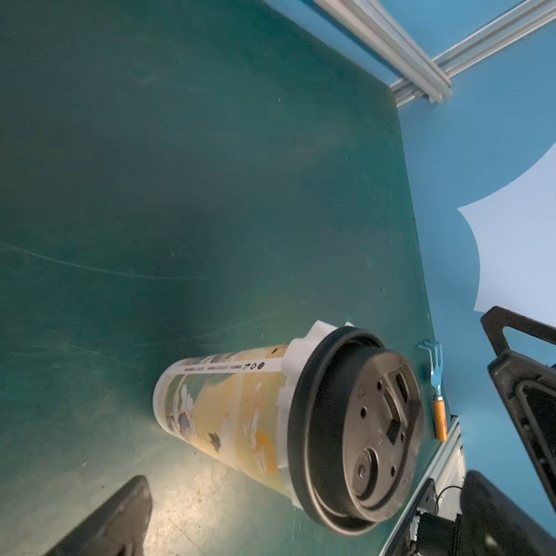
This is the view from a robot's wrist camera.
1. Estimate how far the black lid sits to the left or right of the gripper tips. Report lengths in centimeters. Answer in JSON. Count left as positive.
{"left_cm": -2.1}
2. At what distance from the camera does the black lid appear in centimeters? Answer in JSON.
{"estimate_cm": 13.3}
